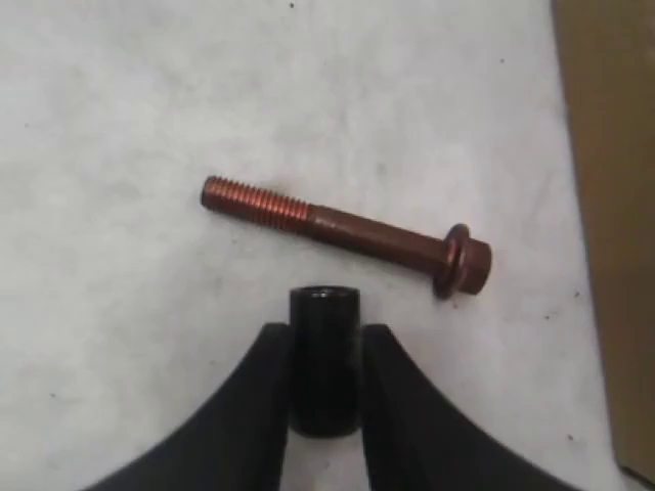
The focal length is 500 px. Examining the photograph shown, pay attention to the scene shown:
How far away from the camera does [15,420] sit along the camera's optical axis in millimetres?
117

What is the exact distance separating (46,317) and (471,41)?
5.07 inches

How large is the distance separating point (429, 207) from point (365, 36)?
4.9 cm

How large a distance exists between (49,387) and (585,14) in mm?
160

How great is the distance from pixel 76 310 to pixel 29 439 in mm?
31

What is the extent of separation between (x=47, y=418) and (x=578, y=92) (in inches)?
6.14

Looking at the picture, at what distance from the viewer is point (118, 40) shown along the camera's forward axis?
12.7cm

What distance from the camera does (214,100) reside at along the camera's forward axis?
12.8 cm

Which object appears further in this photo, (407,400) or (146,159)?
(146,159)

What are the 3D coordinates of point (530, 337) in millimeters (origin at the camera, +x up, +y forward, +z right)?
(-30, 133, 53)

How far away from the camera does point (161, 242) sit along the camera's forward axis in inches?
4.89

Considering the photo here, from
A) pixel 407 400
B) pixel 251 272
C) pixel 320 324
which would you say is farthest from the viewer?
pixel 251 272

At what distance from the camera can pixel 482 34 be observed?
0.454ft

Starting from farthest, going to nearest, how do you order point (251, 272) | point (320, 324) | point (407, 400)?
point (251, 272) > point (320, 324) > point (407, 400)

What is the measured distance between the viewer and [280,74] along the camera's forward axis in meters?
0.131

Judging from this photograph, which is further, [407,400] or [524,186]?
[524,186]

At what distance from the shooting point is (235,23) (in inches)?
5.15

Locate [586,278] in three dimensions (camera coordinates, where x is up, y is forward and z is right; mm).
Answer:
(-15, 137, 70)

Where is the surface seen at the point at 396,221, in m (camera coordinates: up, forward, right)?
(0.000, 0.132, 0.018)

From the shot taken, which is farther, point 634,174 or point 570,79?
point 570,79

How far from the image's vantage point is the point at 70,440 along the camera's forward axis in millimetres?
119

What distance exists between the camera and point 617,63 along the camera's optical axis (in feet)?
0.391

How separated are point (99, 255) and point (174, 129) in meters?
0.036
